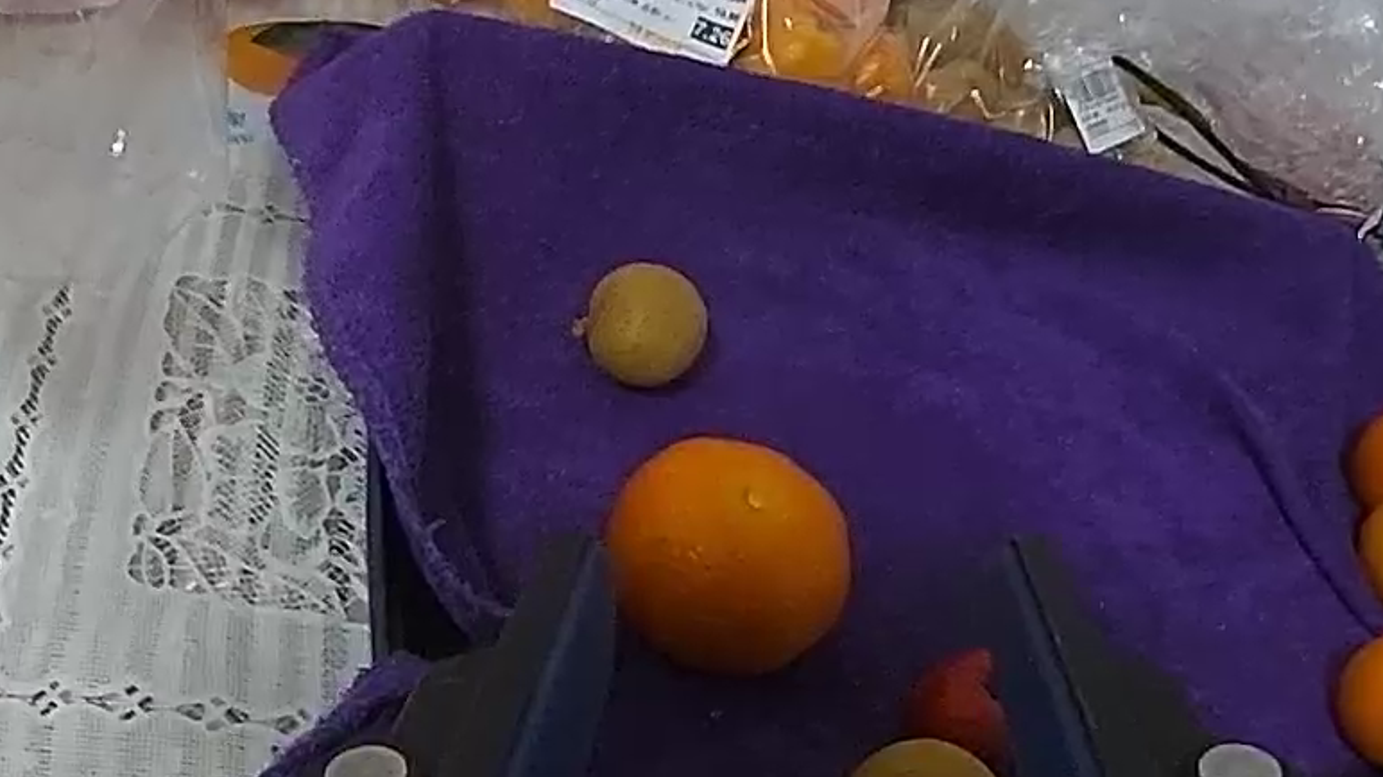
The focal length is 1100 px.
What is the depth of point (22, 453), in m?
0.155
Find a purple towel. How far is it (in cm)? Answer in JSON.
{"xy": [1002, 337], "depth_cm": 28.9}
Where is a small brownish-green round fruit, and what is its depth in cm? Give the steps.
Location: (644, 328)
Opposite edges: (617, 379), (673, 269)
Apparent size = √((673 - 617)² + (379 - 269)²) = 123 px
True size ≈ 2.5 cm
Distance = focal length × true size / apparent size = 1100 × 2.5 / 123 = 22.4 cm
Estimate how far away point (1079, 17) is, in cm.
38.5
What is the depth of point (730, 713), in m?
0.175
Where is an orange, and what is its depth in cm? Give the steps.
Location: (724, 539)
Opposite edges: (727, 439), (727, 674)
Apparent size = 674 - 439 = 235 px
True size ≈ 3.9 cm
Distance = focal length × true size / apparent size = 1100 × 3.9 / 235 = 18.3 cm
